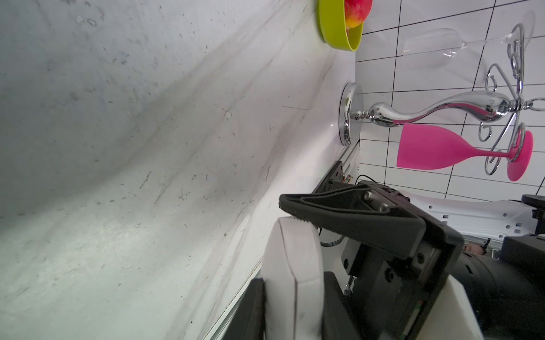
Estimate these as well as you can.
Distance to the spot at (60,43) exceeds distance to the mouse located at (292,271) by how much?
3.6 cm
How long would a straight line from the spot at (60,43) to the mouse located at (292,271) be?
15.2 cm
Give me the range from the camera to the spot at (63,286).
11.8 cm
